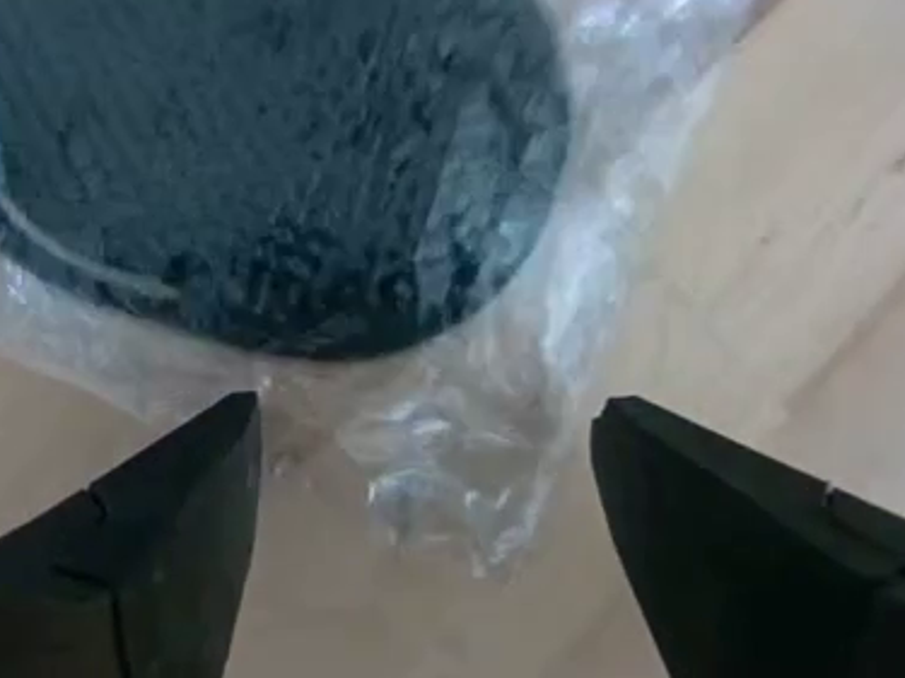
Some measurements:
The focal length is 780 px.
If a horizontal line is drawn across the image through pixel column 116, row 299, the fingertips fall below it.
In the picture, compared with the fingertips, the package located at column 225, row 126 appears higher.
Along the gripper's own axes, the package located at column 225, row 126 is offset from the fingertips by 29 mm left, 38 mm up and 19 mm forward.
